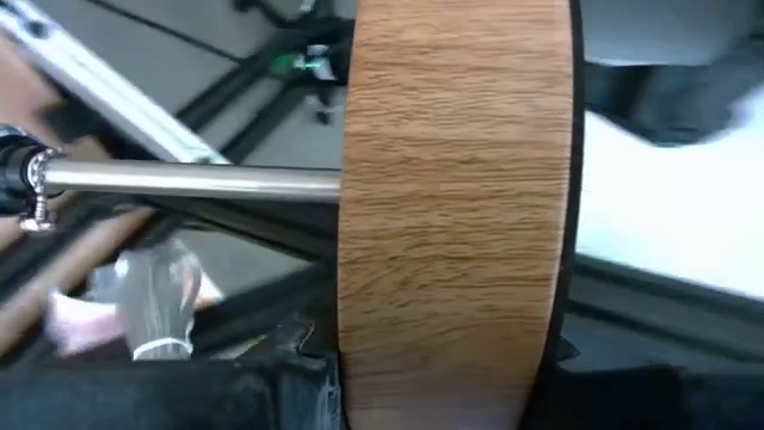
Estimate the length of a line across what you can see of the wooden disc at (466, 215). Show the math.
Physical size ≈ 3.5 cm
Endpoints: (340, 215), (565, 215)
Apparent size = 565 - 340 = 225 px
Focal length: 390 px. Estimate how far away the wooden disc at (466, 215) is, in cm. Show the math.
Distance = focal length × physical size / apparent size = 390 × 3.5 / 225 = 6.1 cm
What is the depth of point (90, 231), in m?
0.268
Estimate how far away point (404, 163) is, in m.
0.058
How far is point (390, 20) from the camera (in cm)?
6.3
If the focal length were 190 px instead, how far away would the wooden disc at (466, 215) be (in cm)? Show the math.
Distance = focal length × physical size / apparent size = 190 × 3.5 / 225 = 3.0 cm
